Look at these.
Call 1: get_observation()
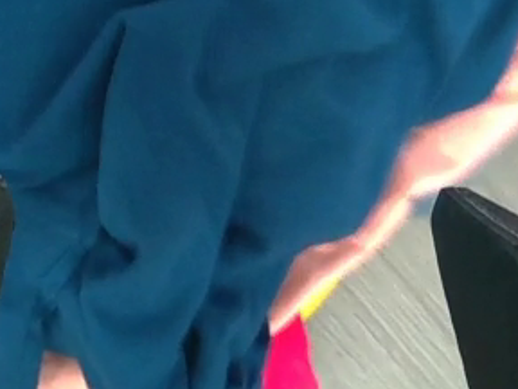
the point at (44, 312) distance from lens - 24.6 centimetres
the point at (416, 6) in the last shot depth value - 23.1 centimetres
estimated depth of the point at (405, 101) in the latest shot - 25.4 centimetres
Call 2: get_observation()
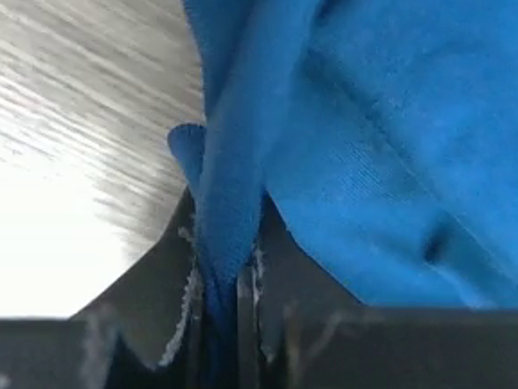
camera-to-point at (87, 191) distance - 16.5 centimetres
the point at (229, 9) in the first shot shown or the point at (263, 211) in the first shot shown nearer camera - The point at (229, 9) in the first shot shown
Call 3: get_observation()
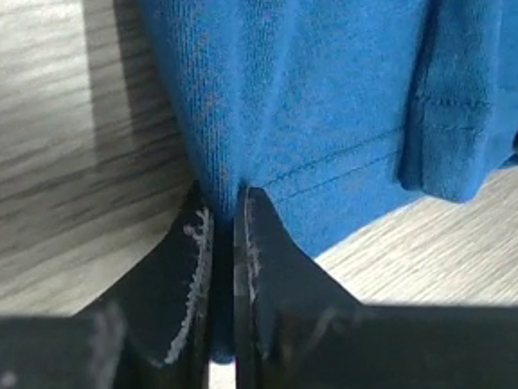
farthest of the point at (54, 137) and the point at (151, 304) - The point at (54, 137)
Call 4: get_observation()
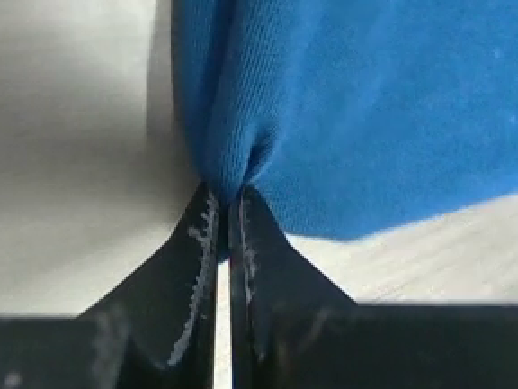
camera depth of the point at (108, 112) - 12.9 centimetres
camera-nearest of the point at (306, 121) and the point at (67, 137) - The point at (67, 137)
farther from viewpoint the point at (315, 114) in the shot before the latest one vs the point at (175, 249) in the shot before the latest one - The point at (315, 114) in the shot before the latest one
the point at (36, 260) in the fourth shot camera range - 13.7 centimetres
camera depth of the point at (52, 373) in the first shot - 28.7 centimetres
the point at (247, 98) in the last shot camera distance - 13.5 centimetres
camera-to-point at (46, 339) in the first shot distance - 26.3 centimetres
